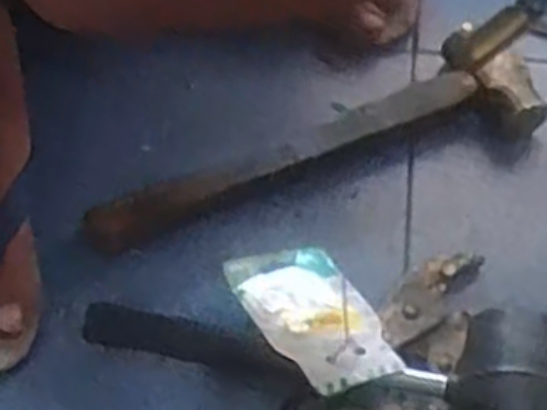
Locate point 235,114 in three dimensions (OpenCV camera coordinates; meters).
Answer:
(-0.027, -0.063, 0.702)

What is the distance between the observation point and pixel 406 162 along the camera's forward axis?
0.68 meters

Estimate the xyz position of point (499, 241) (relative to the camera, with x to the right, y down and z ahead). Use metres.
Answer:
(0.143, 0.023, 0.652)

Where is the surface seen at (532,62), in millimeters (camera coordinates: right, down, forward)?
(181, -100, 724)

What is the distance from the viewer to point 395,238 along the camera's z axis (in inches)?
25.55

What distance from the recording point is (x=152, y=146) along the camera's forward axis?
679mm

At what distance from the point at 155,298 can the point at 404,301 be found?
152 mm

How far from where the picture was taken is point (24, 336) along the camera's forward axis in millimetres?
582

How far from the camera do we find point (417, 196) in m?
0.67

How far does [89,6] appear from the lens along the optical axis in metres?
0.56

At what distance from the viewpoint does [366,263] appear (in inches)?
25.10

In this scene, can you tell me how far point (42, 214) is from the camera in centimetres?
63.7

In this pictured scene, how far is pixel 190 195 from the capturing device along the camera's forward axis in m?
0.63
